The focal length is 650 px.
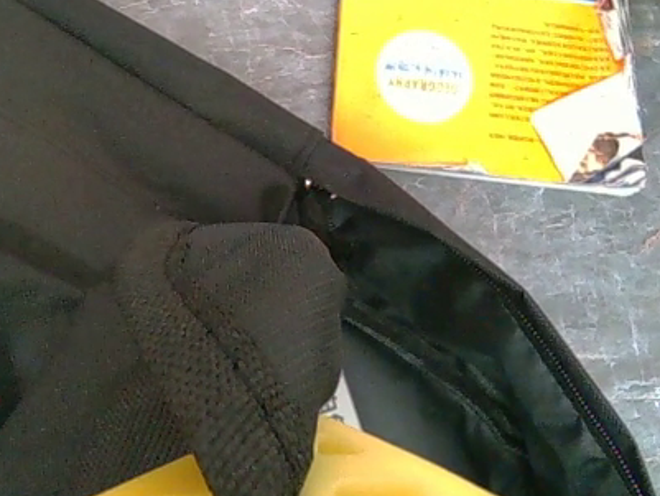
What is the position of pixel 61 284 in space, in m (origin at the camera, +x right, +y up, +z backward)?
(-0.109, -0.015, -0.256)

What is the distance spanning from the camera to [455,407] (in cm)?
28.3

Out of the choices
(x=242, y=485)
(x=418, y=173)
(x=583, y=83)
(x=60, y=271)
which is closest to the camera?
(x=242, y=485)

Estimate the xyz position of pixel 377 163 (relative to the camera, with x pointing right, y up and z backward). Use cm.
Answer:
(2.4, 4.3, -32.8)

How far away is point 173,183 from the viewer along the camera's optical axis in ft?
0.891

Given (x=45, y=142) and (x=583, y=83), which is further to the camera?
(x=583, y=83)

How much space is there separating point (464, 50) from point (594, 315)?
15.1cm

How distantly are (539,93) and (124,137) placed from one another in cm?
21.7

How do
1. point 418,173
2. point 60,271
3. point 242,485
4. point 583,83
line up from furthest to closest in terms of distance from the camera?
1. point 583,83
2. point 418,173
3. point 60,271
4. point 242,485

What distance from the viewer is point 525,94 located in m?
0.347

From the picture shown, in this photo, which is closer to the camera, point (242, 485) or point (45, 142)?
point (242, 485)

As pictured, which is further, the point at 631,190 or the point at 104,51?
the point at 631,190

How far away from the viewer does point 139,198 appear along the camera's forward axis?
0.891ft

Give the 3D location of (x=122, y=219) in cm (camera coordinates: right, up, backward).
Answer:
(-8.8, 1.2, -26.8)

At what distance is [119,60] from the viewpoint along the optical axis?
0.908 ft

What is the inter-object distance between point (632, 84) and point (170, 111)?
0.253m

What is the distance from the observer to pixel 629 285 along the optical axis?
0.344 meters

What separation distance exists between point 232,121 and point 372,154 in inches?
3.27

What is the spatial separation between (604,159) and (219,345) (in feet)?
1.073

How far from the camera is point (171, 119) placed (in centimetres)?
27.5

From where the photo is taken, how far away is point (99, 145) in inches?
10.69

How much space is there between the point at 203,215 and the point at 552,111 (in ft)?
0.648

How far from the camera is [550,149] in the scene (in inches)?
13.66
